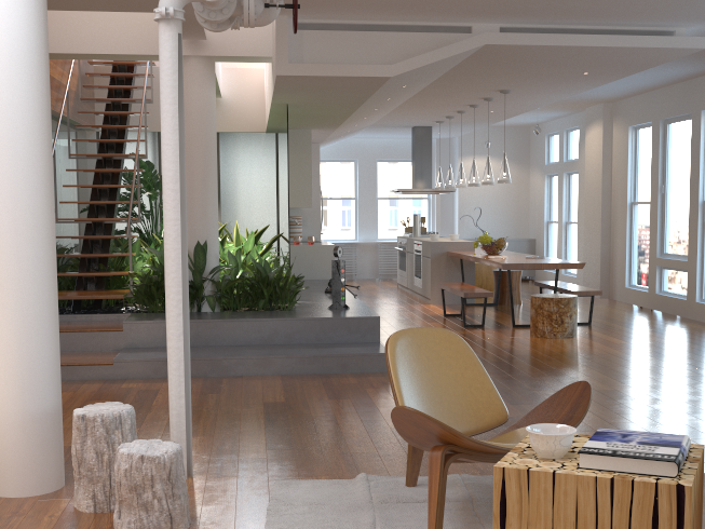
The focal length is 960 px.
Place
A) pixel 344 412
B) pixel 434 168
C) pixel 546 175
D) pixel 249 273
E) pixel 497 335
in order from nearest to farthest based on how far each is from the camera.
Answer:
pixel 344 412
pixel 249 273
pixel 497 335
pixel 546 175
pixel 434 168

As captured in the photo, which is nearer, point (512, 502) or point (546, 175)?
point (512, 502)

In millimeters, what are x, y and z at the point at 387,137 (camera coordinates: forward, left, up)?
(17061, -617, 2243)

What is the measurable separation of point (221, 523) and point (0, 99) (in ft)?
6.59

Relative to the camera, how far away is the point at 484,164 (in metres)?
17.0

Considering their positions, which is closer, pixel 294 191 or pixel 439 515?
pixel 439 515

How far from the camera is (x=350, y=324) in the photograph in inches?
313

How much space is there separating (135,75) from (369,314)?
4.91m

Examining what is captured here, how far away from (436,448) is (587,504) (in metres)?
1.03

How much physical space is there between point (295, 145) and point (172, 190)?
7.82m

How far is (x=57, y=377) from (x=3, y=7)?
5.29 feet

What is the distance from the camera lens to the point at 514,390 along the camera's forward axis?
662cm

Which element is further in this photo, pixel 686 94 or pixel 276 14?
pixel 686 94

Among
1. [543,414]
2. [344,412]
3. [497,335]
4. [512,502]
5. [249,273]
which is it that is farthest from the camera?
[497,335]

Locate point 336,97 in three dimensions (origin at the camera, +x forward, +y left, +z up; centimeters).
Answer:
(874, 14, 151)

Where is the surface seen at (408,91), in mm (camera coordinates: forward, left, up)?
(9750, -571, 1750)

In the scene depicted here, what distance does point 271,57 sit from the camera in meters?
8.42

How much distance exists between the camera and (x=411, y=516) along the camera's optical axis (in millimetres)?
3884

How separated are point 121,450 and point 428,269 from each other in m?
9.32

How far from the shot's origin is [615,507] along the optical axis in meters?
2.60

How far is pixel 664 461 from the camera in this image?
8.52 feet

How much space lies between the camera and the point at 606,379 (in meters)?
7.00

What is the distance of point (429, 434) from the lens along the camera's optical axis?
11.8 feet
